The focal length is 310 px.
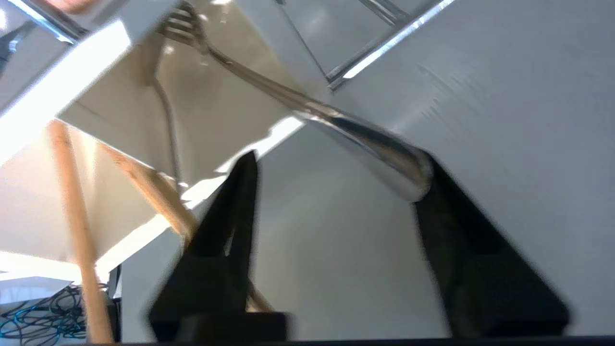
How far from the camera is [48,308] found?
0.847 meters
